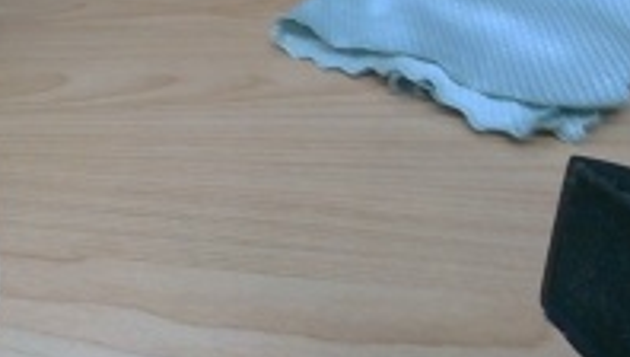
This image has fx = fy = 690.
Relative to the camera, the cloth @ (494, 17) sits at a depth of 268 millimeters.
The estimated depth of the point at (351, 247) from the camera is 201 millimeters.
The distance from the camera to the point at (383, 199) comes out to 215 millimeters.
